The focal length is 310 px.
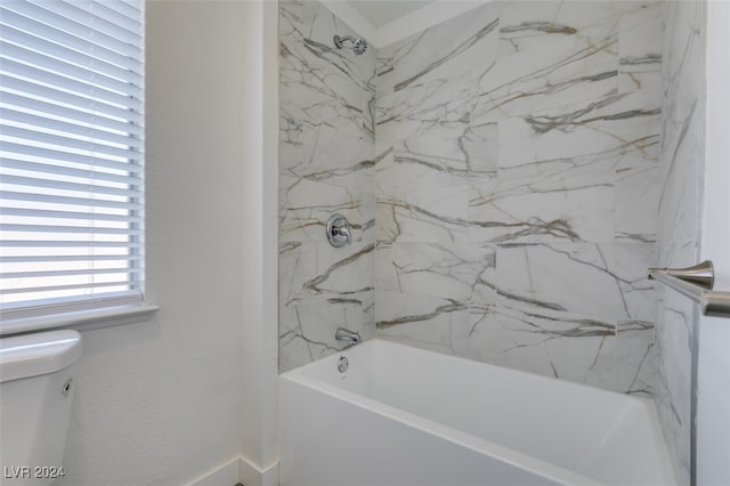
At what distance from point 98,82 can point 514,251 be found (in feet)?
6.09

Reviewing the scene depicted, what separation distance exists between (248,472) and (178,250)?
106cm

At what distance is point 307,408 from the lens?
136 centimetres

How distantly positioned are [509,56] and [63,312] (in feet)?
7.11

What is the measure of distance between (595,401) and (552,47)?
5.41ft

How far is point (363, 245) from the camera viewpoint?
1985 millimetres

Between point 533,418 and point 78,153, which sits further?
point 533,418

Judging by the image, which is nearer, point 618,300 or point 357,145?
point 618,300

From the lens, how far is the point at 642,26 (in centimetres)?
131

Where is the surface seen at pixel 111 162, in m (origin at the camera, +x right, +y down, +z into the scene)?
(-0.89, -0.28, 1.09)

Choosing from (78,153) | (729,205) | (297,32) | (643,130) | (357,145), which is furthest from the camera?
(357,145)

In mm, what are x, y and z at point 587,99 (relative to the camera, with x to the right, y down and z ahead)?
(1016, -652, 1410)

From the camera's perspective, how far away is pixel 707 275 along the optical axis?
0.53m

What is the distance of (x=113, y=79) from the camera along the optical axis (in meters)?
1.09

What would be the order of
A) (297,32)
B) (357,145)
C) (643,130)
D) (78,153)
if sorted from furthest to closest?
(357,145) > (297,32) > (643,130) > (78,153)

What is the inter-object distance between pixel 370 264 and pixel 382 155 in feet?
2.37

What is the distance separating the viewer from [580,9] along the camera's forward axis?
1434mm

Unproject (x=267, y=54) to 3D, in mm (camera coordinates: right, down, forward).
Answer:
(-441, -854, 1401)

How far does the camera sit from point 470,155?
1716 mm

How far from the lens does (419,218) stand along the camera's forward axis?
191cm

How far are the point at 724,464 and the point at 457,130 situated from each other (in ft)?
5.26

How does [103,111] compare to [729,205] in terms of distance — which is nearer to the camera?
[729,205]

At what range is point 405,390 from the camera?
1847 mm
